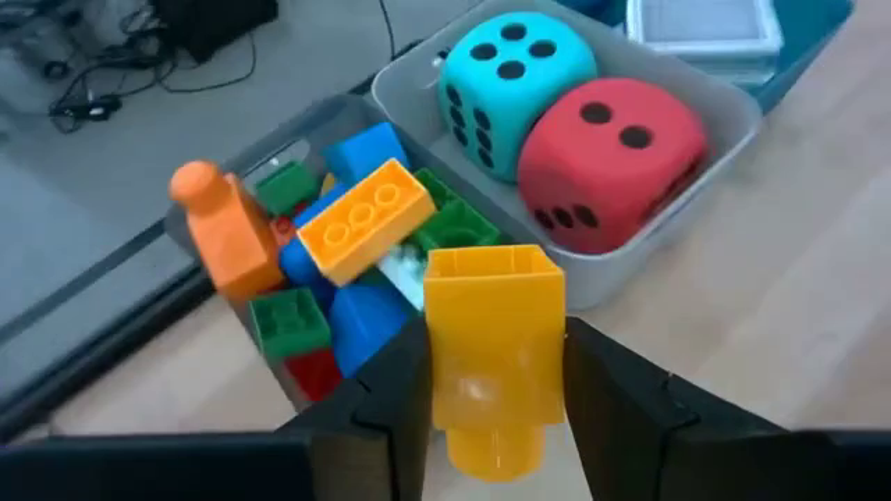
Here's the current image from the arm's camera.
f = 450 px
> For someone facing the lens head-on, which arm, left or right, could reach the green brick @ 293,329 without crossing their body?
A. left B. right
B.
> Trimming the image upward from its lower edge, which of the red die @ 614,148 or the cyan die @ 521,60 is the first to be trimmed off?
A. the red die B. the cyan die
A.
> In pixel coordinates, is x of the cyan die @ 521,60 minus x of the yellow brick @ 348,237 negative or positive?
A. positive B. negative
A.
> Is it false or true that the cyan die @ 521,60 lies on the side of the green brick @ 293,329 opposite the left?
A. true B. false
A.
